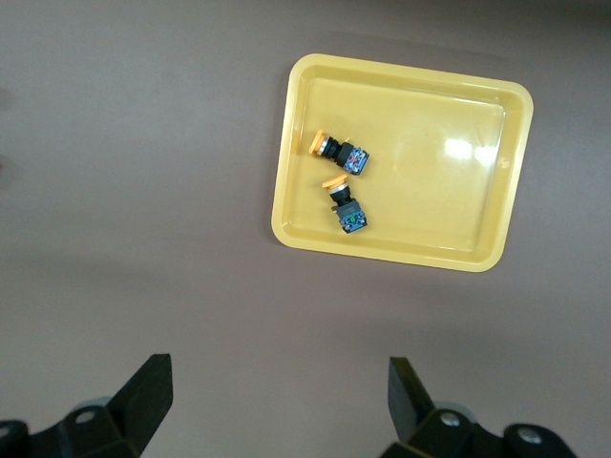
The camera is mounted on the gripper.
<question>Between the point at (579, 218) and the yellow tray at (449, 190), what's the distance? In mm, please. Roughly is fine. Reply in plain English.</question>
<answer>It's about 200 mm.</answer>
<question>how far away is the yellow tray at (449, 190) from the camera in this shot
In mm, please. Roughly is fine. Reply in plain English.</question>
<answer>Somewhere near 540 mm.</answer>
<question>I want to know how far the point at (579, 218) is from the camera. In mm, please. Roughly is fine. Reply in plain English.</question>
<answer>About 543 mm.</answer>
<question>How far is the point at (301, 316) from me, looking through this camera? In mm, please. Roughly is fine. Reply in plain English.</question>
<answer>Its depth is about 571 mm.</answer>
<question>Checking: how far is the point at (543, 354) from my camera right now? In mm, please. Roughly is fine. Reply in plain English.</question>
<answer>That's 574 mm.</answer>
<question>Work out how far the point at (582, 177) is from the camera's viewpoint. In mm, please. Roughly is fine. Reply in plain English.</question>
<answer>It's about 534 mm away.</answer>
<question>Tell me how far it is between the point at (301, 316) and the point at (543, 354). In mm, please. Roughly is fine. Reply in plain English.</question>
<answer>Best guess: 385 mm.</answer>
